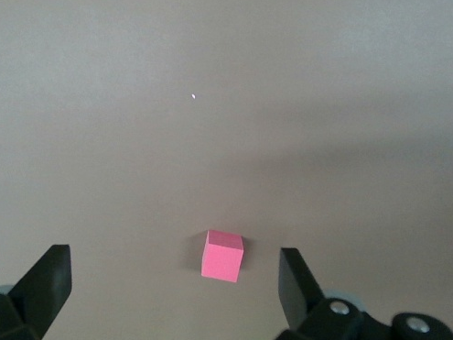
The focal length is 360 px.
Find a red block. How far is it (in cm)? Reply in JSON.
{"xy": [221, 256], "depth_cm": 59.3}
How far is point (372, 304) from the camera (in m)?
0.66
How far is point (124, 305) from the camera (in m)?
0.67
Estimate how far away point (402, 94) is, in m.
0.60
